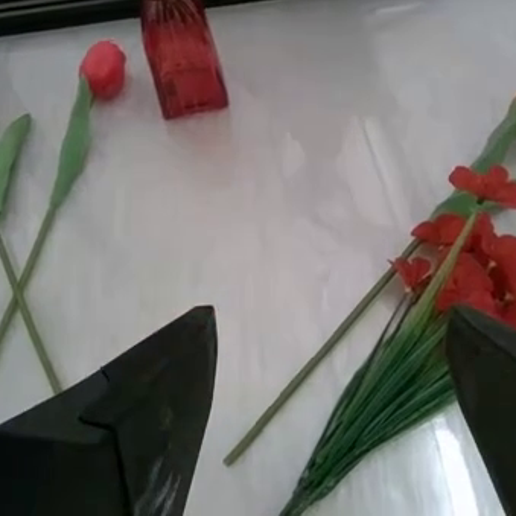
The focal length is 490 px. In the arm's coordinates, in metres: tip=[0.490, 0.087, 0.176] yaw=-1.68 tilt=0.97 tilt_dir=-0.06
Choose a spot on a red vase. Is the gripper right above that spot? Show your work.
Red vase: at (177, 35)
Going straight down, the gripper lands at: (334, 472)
Gap right in the image: about -0.093 m
Gap up in the image: about 0.261 m
Image right, in the arm's axes = (cos(yaw), sin(yaw)) = (cos(-1.68), sin(-1.68)) = (-0.109, -0.994)
Image up, in the arm's axes = (-sin(yaw), cos(yaw)) = (0.994, -0.109)
Move = gap right * image right + gap up * image up = -0.093 * (-0.109, -0.994) + 0.261 * (0.994, -0.109) = (0.270, 0.064) m
New position = tip + move = (0.490, 0.087) + (0.270, 0.064) = (0.760, 0.151) m
Distance to move = sqrt(0.270^2 + 0.064^2) = 0.277 m
Lined up (within 0.02 m)? 0.277 >= 0.02, so no
